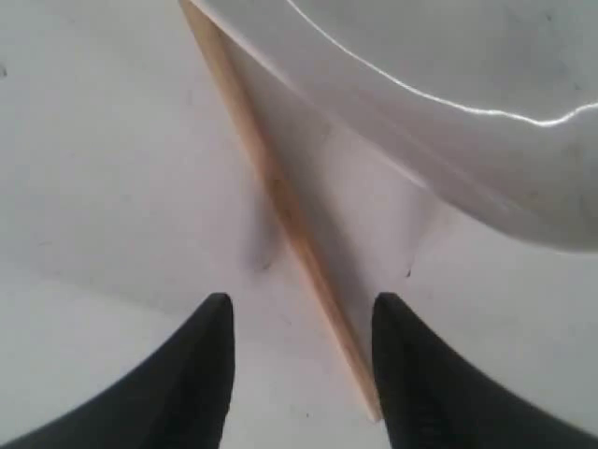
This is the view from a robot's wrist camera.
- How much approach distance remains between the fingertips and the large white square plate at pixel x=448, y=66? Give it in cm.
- roughly 4.5 cm
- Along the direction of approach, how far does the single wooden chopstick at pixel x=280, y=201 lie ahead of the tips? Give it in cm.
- roughly 2.5 cm
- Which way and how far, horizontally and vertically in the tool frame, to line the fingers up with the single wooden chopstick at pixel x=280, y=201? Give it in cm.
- left 0.7 cm, up 2.5 cm
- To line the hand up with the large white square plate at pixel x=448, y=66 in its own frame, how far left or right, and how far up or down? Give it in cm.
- right 4.4 cm, up 6.1 cm
